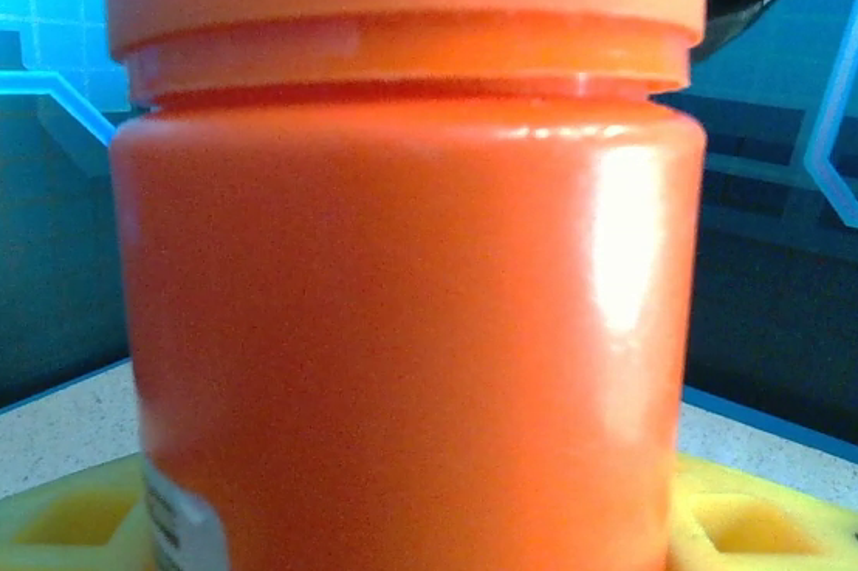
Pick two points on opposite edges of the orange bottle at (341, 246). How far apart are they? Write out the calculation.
Actual size ≈ 5.1 cm
Endpoints: (121, 246), (693, 246)
Apparent size = 693 - 121 = 572 px
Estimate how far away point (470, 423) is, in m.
0.044
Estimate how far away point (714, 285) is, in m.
0.620
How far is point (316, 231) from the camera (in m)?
0.042
